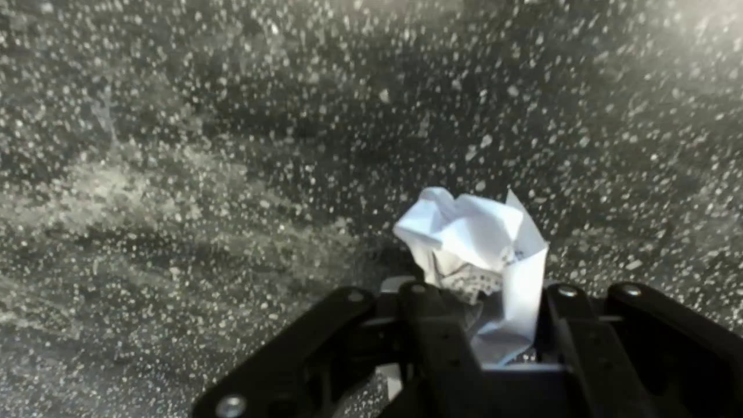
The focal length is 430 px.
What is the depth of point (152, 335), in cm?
20.9
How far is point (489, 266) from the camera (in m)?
0.128
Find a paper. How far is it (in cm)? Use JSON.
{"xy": [471, 235], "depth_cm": 13.3}
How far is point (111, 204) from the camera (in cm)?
17.9
